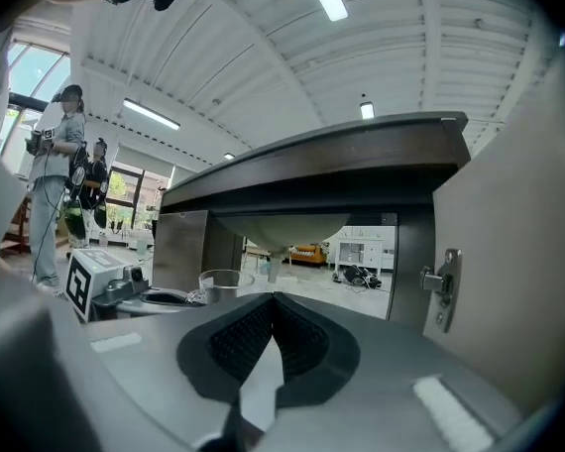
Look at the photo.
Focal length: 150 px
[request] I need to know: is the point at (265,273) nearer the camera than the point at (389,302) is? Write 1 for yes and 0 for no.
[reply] 0
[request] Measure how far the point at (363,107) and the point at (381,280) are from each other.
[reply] 2.91 meters.
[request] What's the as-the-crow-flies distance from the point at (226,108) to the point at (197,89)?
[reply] 0.64 meters.
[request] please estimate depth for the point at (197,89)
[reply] 1.75 meters.
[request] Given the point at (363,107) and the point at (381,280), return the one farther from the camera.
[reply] The point at (381,280).
